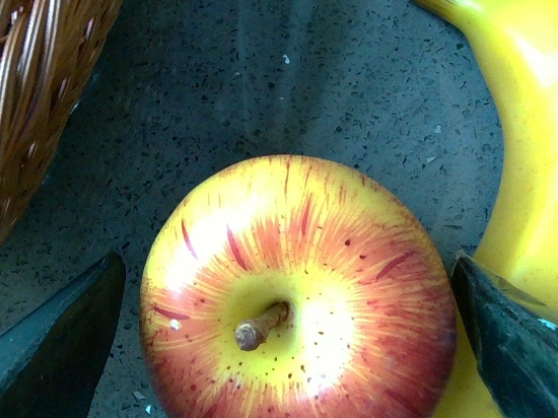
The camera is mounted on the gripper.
1. Which of the banana or the red apple could the wrist camera touch with a shorter straight move?
the red apple
2. Which side should I shove the banana from, right or left, so it slides out of the frame across the more distant side edge?
right
3. To move the banana off the picture by the shortest route, should it be slid right or left?
right
4. To set a sponge in the same half of the image as the part of the wicker basket located at (21, 8), should the robot put it in the right or left half?
left
